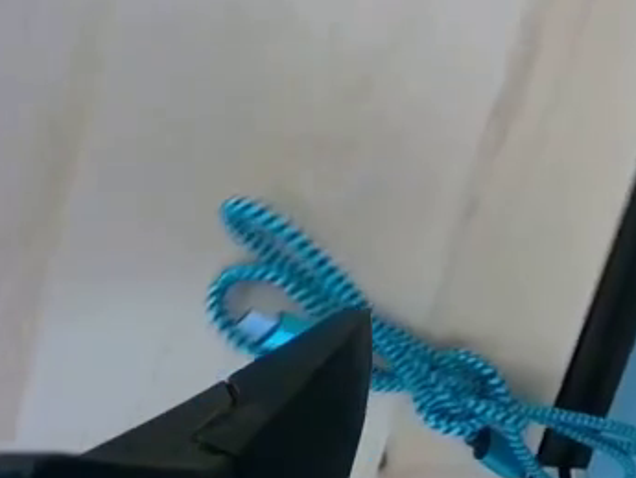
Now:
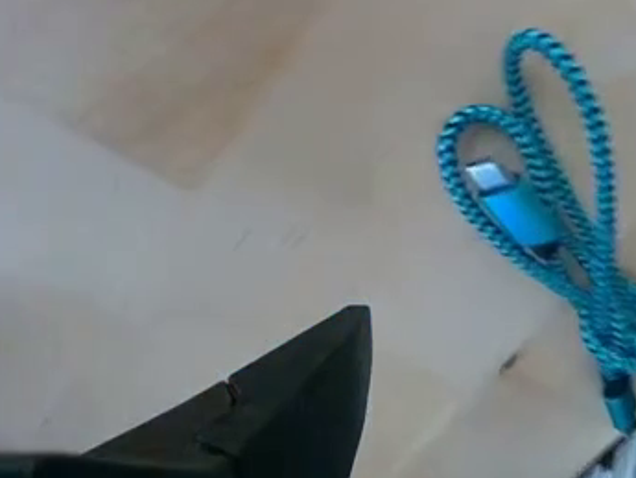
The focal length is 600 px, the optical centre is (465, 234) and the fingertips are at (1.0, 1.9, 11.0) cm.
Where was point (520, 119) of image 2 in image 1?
[271, 264]
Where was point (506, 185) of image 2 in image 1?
[275, 325]
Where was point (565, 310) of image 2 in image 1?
[408, 397]
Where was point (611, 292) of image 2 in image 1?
[421, 371]
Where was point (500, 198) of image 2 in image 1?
[274, 339]
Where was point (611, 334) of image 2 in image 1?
[442, 406]
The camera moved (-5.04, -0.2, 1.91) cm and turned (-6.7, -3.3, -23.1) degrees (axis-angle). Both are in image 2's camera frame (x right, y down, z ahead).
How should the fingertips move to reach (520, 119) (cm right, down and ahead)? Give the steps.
Match in image 1: (271, 264)
Lens distortion: small
With the camera's turn undone = (271, 264) rotated by (6.7, 3.3, 23.1) degrees = (324, 125)
Parallax in x = 324 - 520 = -196 px
Pixels from centre = 324 - 465 = -141 px
Depth = (focal length * move right - pixels from centre * move ahead) / parallax = (600 * (-5.04) - (-141) * 1.91) / (-196) = (-3024 - (-269.31)) / (-196) = -2754.69 / (-196) = 14.1 cm
Right of the camera = (x - centre x) * depth / focal length = (520 - 465) * 14.1 / 600 = 1.3 cm
Down from the camera = (y - centre y) * depth / focal length = (119 - 234) * 14.1 / 600 = -2.7 cm
Offset = (right, down, depth) - fingertips = (1.3, -2.7, 14.1) - (1.0, 1.9, 11.0) = (0.3, -4.6, 3.1) cm
Would the fingertips close on that exact spot? no
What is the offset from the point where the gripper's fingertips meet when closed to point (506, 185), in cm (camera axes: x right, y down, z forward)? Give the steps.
Match in image 1: (275, 325)
Lens distortion: small
With the camera's turn undone = (275, 325) rotated by (6.7, 3.3, 23.1) degrees = (306, 182)
Parallax in x = 306 - 506 = -200 px
Pixels from centre = 306 - 465 = -159 px
Depth = (focal length * move right - pixels from centre * move ahead) / parallax = (600 * (-5.04) - (-159) * 1.91) / (-200) = (-3024 - (-303.69)) / (-200) = -2720.31 / (-200) = 13.6 cm
Right of the camera = (x - centre x) * depth / focal length = (506 - 465) * 13.6 / 600 = 0.9 cm
Down from the camera = (y - centre y) * depth / focal length = (185 - 234) * 13.6 / 600 = -1.1 cm
Offset = (right, down, depth) - fingertips = (0.9, -1.1, 13.6) - (1.0, 1.9, 11.0) = (-0.1, -3.0, 2.6) cm
Would the fingertips close on that exact spot? no
